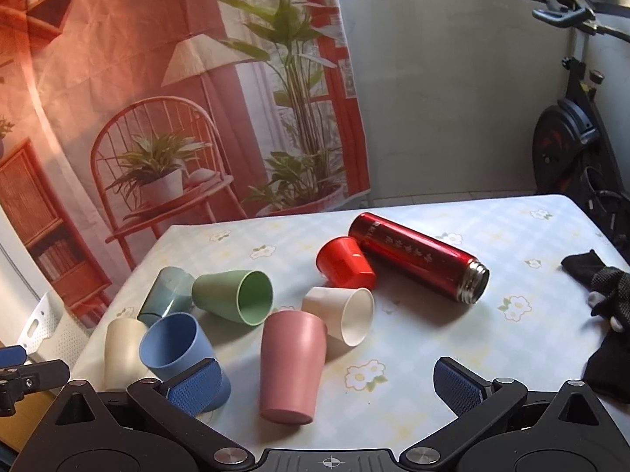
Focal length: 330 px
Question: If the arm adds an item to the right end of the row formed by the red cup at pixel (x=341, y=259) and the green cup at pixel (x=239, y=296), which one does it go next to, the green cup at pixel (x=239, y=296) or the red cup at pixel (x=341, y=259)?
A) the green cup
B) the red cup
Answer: B) the red cup

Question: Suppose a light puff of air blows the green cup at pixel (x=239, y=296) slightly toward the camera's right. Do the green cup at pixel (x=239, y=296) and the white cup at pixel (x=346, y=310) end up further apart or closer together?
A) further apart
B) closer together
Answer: B) closer together

